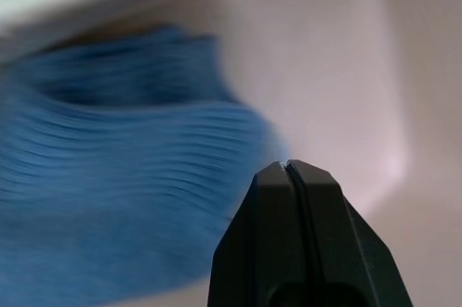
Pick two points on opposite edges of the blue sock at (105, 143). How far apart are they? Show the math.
Actual size ≈ 9.3 cm
Opposite edges: (83, 45), (139, 296)
Apparent size = √((139 − 83)² + (296 − 45)²) = 257 px
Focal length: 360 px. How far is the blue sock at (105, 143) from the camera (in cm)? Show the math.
Distance = focal length × actual size / apparent size = 360 × 9.3 / 257 = 13.0 cm
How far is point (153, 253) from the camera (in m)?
0.133
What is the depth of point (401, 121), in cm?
22.2
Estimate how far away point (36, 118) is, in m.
0.113
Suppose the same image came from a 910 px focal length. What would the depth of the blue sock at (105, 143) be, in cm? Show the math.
Distance = focal length × actual size / apparent size = 910 × 9.3 / 257 = 32.9 cm
